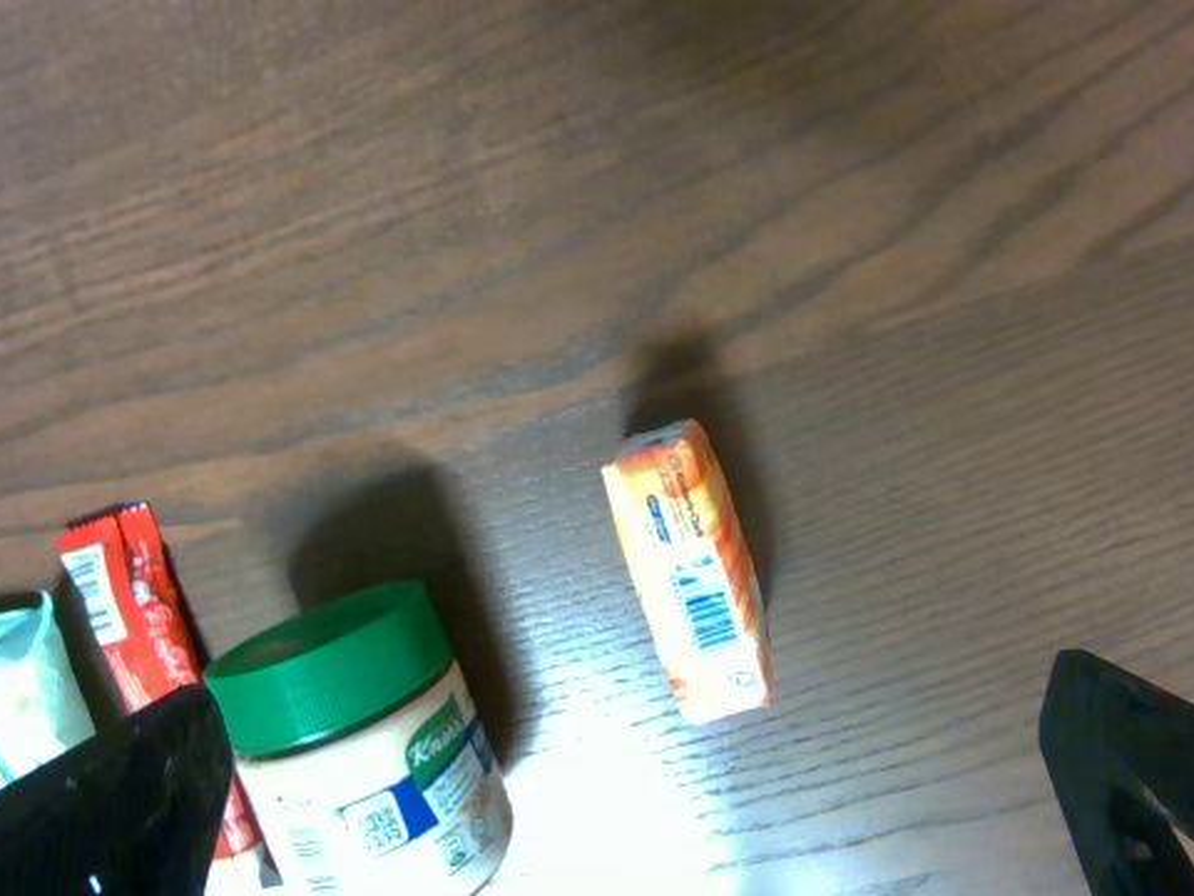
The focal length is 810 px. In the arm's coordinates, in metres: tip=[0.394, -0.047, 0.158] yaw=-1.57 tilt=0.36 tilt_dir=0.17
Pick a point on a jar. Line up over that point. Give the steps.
Jar: at (364, 760)
Spot straight below the gripper: (643, 547)
Offset right in the image ≈ -0.072 m
Offset up in the image ≈ -0.056 m
Image right, in the arm's axes = (cos(yaw), sin(yaw)) = (cos(-1.57), sin(-1.57)) = (0.001, -1.000)
Image up, in the arm's axes = (-sin(yaw), cos(yaw)) = (1.000, 0.001)
Move = offset right × image right + offset up × image up = -0.072 × (0.001, -1.000) + (-0.056) × (1.000, 0.001) = (-0.056, 0.072) m
New position = tip + move = (0.394, -0.047) + (-0.056, 0.072) = (0.338, 0.025) m
Distance to move = √((-0.056)² + 0.072²) = 0.091 m
Lined up before the move (within 0.02 m)? 0.091 ≥ 0.02, so no
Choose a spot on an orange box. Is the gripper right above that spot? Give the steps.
Orange box: at (675, 513)
Spot straight below the gripper: (643, 547)
Offset right in the image ≈ 0.008 m
Offset up in the image ≈ 0.009 m
Image right, in the arm's axes = (cos(yaw), sin(yaw)) = (cos(-1.57), sin(-1.57)) = (0.001, -1.000)
Image up, in the arm's axes = (-sin(yaw), cos(yaw)) = (1.000, 0.001)
Move = offset right × image right + offset up × image up = 0.008 × (0.001, -1.000) + 0.009 × (1.000, 0.001) = (0.009, -0.008) m
New position = tip + move = (0.394, -0.047) + (0.009, -0.008) = (0.403, -0.055) m
Distance to move = √(0.009² + (-0.008)²) = 0.012 m
Lined up (within 0.02 m)? 0.012 < 0.02, so yes
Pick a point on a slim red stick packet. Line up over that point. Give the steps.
Slim red stick packet: at (110, 546)
Spot straight below the gripper: (643, 547)
Offset right in the image ≈ -0.180 m
Offset up in the image ≈ -0.013 m
Image right, in the arm's axes = (cos(yaw), sin(yaw)) = (cos(-1.57), sin(-1.57)) = (0.001, -1.000)
Image up, in the arm's axes = (-sin(yaw), cos(yaw)) = (1.000, 0.001)
Move = offset right × image right + offset up × image up = -0.180 × (0.001, -1.000) + (-0.013) × (1.000, 0.001) = (-0.013, 0.180) m
New position = tip + move = (0.394, -0.047) + (-0.013, 0.180) = (0.381, 0.133) m
Distance to move = √((-0.013)² + 0.180²) = 0.180 m
Lined up before the move (within 0.02 m)? 0.180 ≥ 0.02, so no
